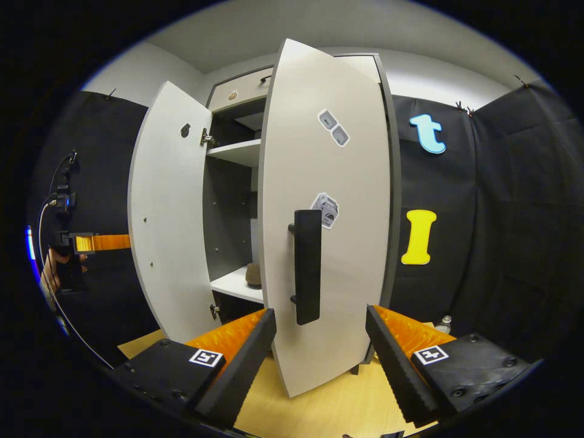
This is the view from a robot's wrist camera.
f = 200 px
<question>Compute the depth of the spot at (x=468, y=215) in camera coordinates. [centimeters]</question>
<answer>67.6</answer>
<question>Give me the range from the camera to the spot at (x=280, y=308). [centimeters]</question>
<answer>21.7</answer>
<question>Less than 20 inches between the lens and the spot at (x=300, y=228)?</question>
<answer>yes</answer>
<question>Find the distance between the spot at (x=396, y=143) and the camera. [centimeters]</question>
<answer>32.1</answer>
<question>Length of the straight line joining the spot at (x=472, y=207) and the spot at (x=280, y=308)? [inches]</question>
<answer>40.9</answer>
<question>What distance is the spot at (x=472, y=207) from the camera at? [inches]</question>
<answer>26.0</answer>
